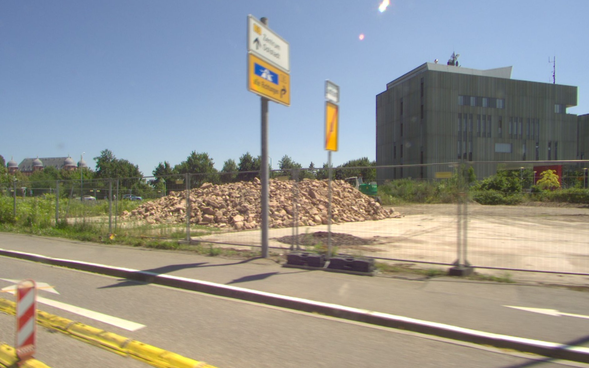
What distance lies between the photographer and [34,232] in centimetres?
1308

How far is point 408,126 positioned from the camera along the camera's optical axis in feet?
239

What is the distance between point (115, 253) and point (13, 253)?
3114mm

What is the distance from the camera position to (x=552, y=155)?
3037 inches

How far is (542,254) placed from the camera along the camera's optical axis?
29.9ft

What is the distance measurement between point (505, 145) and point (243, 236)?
76.2 meters

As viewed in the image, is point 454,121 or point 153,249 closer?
point 153,249

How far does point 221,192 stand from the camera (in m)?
19.3

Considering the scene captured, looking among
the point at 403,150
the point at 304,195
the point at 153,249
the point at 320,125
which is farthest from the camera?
the point at 403,150

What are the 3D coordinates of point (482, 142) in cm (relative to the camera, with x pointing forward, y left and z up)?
(7130, -3675, 781)

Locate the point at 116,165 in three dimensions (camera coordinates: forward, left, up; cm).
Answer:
(6982, 3617, 367)

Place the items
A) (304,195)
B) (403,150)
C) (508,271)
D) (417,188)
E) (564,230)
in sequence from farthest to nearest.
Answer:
1. (403,150)
2. (417,188)
3. (304,195)
4. (564,230)
5. (508,271)

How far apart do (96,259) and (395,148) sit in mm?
73763

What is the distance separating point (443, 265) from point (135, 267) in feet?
21.5

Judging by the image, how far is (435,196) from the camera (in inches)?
1828

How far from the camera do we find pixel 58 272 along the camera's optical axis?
7.24 metres

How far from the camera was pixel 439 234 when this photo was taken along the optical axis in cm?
1320

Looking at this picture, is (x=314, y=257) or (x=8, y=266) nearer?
(x=314, y=257)

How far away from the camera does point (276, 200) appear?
56.6 ft

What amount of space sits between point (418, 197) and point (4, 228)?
147 feet

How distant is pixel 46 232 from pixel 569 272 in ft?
51.4

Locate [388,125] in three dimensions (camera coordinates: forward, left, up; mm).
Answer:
(79385, -20711, 12374)

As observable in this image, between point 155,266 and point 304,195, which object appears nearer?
point 155,266
